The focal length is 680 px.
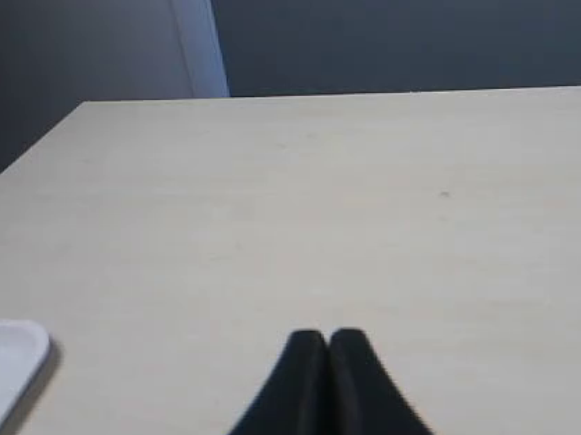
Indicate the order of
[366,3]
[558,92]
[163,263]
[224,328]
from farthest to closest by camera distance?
[366,3] > [558,92] > [163,263] > [224,328]

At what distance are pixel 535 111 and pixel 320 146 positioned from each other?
0.664ft

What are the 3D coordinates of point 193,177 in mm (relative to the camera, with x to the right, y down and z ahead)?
(-85, -36, 605)

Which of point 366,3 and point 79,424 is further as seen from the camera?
point 366,3

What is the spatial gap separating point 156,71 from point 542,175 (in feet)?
2.504

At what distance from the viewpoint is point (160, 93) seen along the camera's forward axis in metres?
1.153

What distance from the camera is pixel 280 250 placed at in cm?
49.0

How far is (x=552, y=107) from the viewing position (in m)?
0.628

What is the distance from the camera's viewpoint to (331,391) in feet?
0.312

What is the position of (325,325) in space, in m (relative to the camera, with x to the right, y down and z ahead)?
(0.022, 0.066, 0.421)

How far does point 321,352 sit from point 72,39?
113.3 centimetres

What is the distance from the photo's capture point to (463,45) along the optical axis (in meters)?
0.935

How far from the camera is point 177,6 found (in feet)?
3.452

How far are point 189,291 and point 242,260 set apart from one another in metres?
0.044

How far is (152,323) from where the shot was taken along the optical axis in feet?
1.450

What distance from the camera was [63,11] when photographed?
3.630ft

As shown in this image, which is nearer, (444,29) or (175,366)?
(175,366)

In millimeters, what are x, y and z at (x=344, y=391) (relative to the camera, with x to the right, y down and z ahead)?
(7, 24, 94)

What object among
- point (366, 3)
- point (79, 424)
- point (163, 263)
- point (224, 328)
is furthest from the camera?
point (366, 3)

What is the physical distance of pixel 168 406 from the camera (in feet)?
1.241

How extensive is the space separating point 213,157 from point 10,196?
18.0 centimetres

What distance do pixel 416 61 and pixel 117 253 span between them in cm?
59.3

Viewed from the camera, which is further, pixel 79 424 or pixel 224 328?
pixel 224 328
